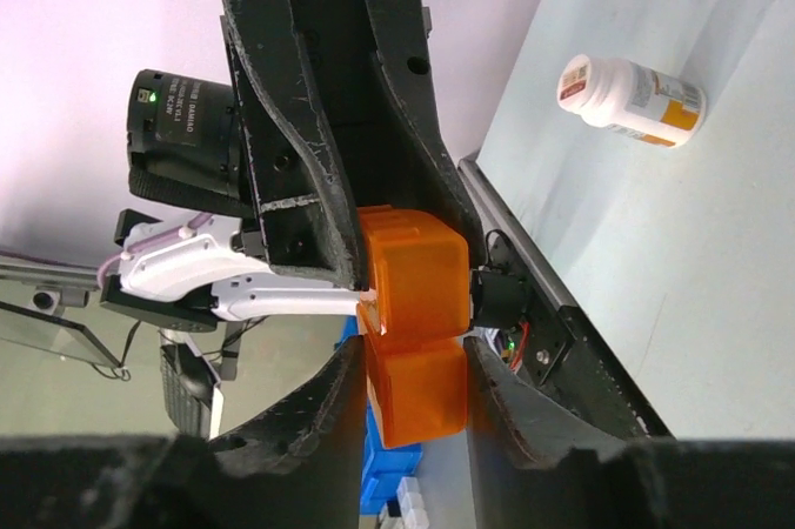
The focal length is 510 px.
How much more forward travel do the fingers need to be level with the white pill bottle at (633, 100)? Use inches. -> roughly 9.7 inches
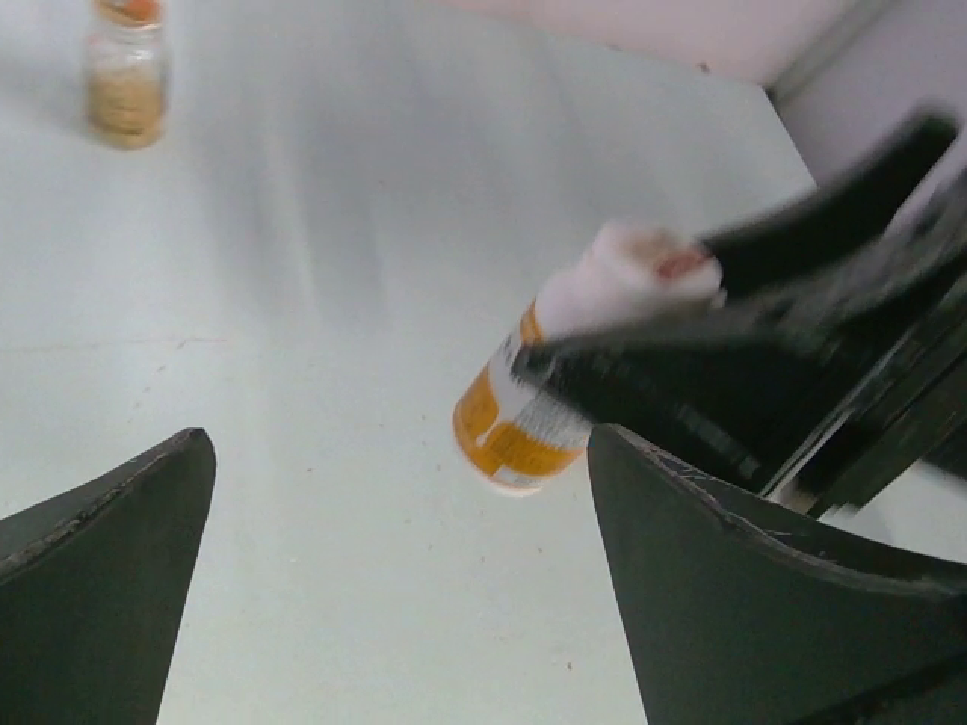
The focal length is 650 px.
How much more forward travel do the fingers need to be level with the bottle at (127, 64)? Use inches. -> roughly 12.0 inches
